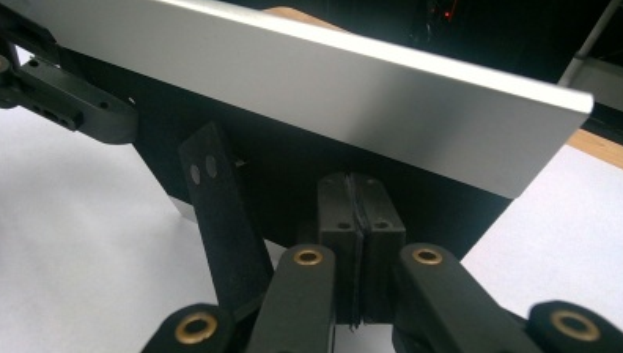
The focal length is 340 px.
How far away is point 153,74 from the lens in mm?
122

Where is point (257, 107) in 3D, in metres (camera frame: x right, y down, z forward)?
(-0.018, -0.023, 0.116)

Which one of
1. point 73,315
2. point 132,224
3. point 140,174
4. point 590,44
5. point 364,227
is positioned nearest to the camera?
point 364,227

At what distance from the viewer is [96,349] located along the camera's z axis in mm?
166

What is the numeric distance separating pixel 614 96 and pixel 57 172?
179.9cm

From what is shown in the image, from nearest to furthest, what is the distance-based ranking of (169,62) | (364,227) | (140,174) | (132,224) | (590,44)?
(364,227) < (169,62) < (132,224) < (140,174) < (590,44)

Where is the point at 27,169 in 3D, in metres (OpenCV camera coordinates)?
(-0.205, -0.005, 0.250)

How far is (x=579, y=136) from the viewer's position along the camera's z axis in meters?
0.370

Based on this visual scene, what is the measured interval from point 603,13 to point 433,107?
5.414ft

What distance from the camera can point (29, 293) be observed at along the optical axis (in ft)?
0.603

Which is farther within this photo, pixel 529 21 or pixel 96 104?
pixel 529 21

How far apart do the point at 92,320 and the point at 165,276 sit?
0.129 ft

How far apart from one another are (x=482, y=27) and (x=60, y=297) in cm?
178.4

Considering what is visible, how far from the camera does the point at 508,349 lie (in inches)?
1.86

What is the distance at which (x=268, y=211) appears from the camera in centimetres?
16.7

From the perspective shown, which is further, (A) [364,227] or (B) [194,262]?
(B) [194,262]

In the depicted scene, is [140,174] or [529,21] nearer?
[140,174]

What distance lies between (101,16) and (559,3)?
173.5 cm

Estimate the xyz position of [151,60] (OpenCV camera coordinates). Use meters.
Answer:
(-0.054, -0.039, 0.117)

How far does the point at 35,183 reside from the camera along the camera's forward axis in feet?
0.789

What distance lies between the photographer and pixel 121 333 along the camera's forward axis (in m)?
0.172

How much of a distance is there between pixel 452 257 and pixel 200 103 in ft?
0.322

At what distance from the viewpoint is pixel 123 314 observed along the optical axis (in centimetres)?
17.9
